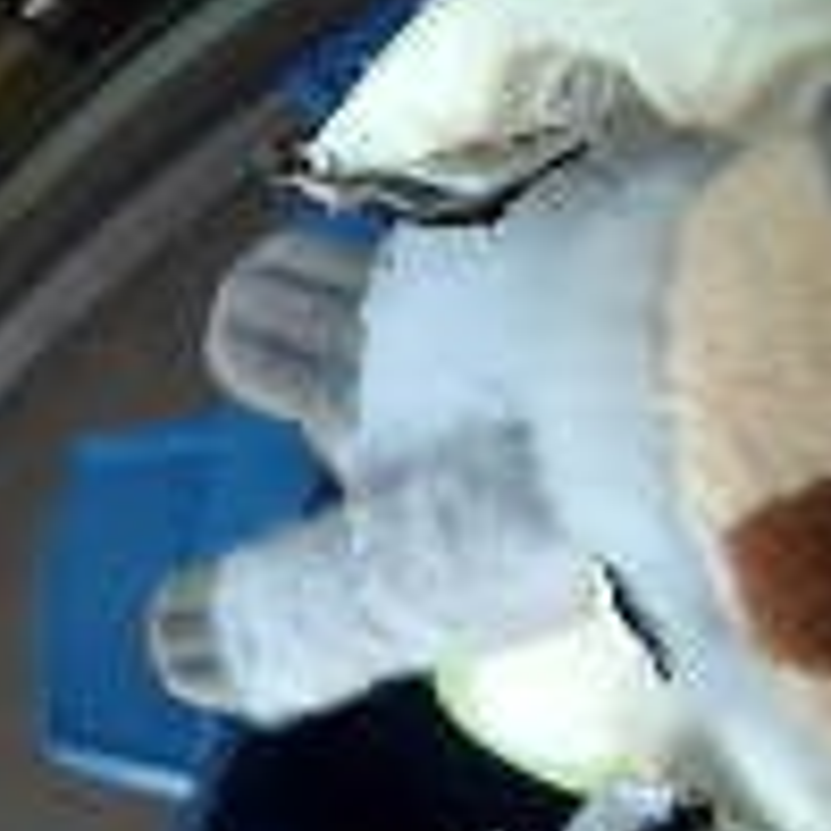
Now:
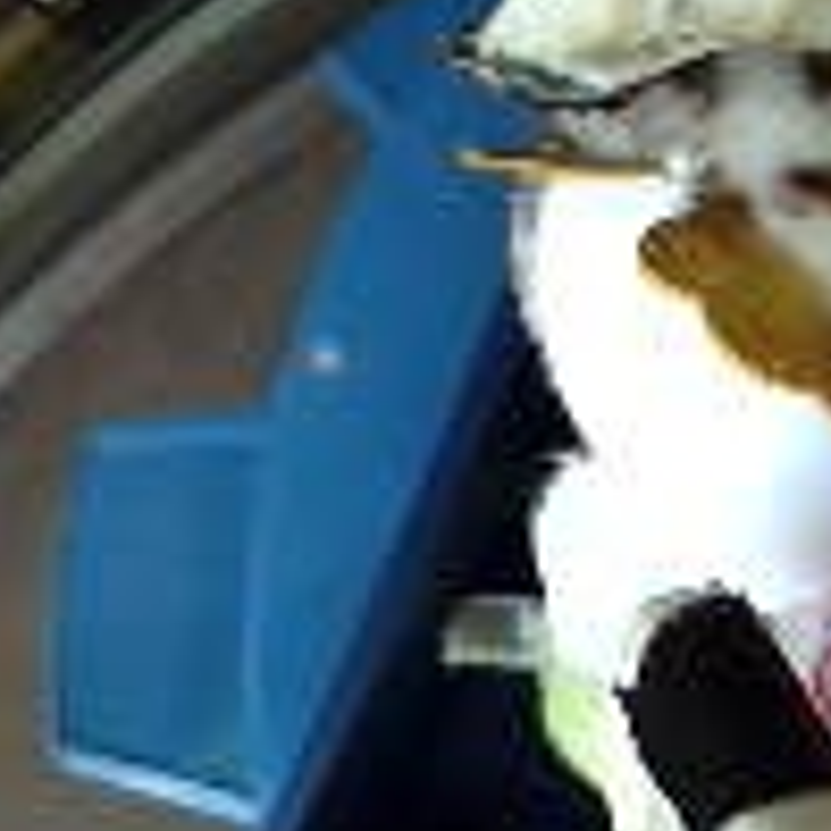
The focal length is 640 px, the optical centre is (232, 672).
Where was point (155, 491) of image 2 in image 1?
[141, 495]
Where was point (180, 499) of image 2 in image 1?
[165, 503]
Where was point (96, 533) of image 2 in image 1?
[86, 536]
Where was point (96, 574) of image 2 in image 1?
[86, 576]
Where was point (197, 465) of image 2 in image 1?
[180, 470]
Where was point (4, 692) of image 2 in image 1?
[2, 693]
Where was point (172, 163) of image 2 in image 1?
[159, 175]
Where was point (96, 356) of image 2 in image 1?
[88, 364]
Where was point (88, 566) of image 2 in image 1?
[78, 568]
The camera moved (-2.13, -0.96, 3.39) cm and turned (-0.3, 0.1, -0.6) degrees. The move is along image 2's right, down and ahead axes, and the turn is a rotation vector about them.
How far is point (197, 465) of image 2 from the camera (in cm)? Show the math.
Match in image 1: (180, 470)
Lens distortion: small
Without the rotation = (180, 470) rotated by (0.3, -0.1, 0.6) degrees = (181, 466)
Parallax in x = 181 − 197 = -16 px
Pixels from centre = 181 − 232 = -51 px
Depth = (focal length × move right − pixels from centre × move ahead) ÷ parallax = (640 × (-2.13) − (-51) × 3.39) ÷ (-16) = (-1363.2 − (-172.89)) ÷ (-16) = -1190.31 ÷ (-16) = 74.4 cm
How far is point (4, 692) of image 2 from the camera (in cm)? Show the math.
Match in image 1: (2, 693)
Lens distortion: small
Without the rotation = (2, 693) rotated by (0.3, -0.1, 0.6) degrees = (1, 687)
Parallax in y = 687 − 692 = -5 px, too small to triangulate
Depth ≈ 158.0 cm
